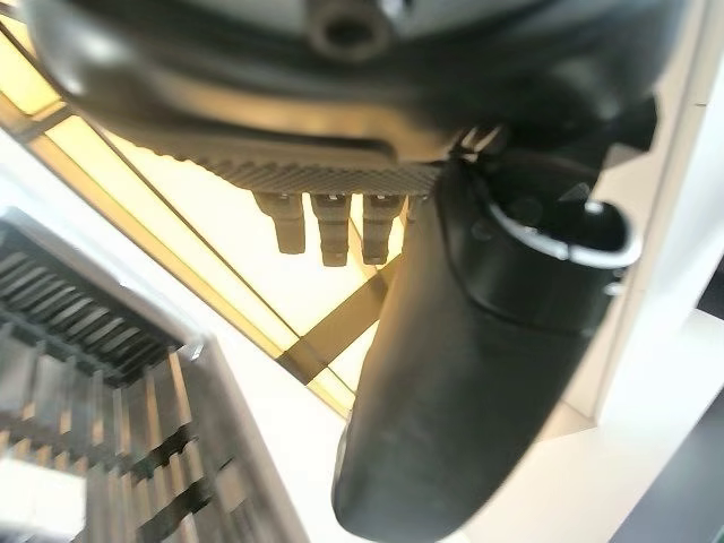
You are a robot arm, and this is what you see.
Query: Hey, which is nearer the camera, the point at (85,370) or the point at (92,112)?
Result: point at (92,112)
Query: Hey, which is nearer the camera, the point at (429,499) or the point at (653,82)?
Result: point at (653,82)
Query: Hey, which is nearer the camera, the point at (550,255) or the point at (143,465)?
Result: point at (550,255)
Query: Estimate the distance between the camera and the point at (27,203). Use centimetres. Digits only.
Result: 32.6
